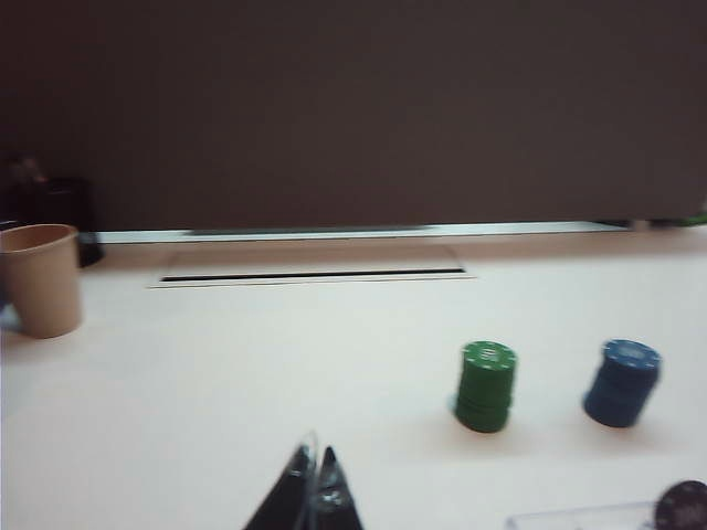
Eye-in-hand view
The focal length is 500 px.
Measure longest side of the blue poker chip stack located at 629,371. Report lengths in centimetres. Approx. 6.4 centimetres.
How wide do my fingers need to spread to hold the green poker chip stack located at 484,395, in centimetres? Approx. 3.4 centimetres.
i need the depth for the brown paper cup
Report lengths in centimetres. Approx. 43.8 centimetres.
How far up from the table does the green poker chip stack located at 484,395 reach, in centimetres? Approx. 5.5 centimetres.
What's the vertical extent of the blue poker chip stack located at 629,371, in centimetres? Approx. 5.5 centimetres.
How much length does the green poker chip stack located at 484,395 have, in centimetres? Approx. 6.4 centimetres.
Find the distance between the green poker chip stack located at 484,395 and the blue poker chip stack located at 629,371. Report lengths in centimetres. Approx. 9.9 centimetres.
